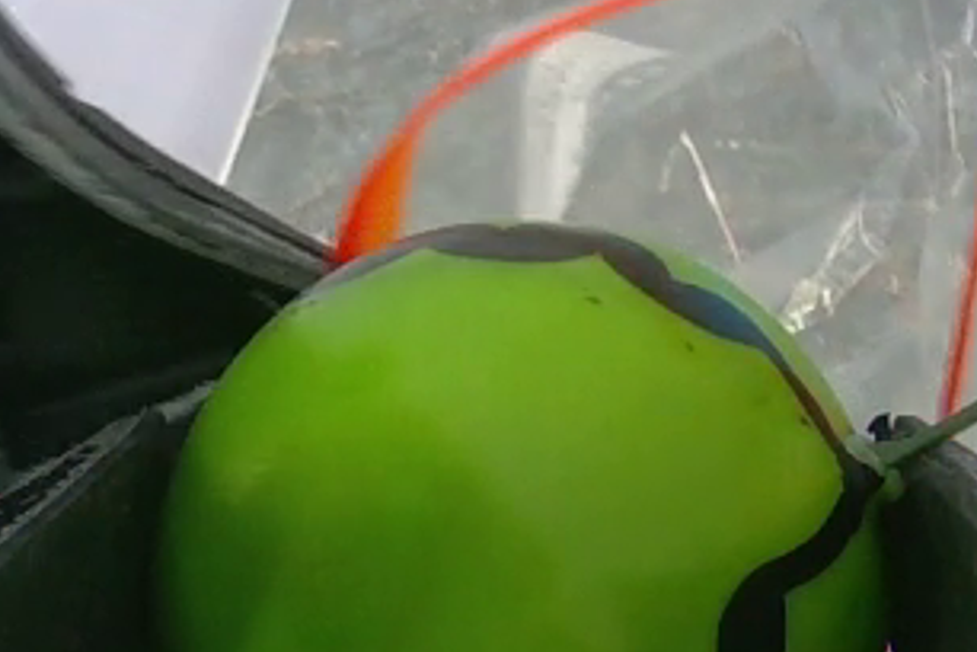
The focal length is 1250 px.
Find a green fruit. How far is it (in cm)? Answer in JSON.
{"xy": [522, 608], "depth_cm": 10.8}
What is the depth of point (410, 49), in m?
0.638
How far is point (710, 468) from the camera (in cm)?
11.4
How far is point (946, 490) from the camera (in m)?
0.121
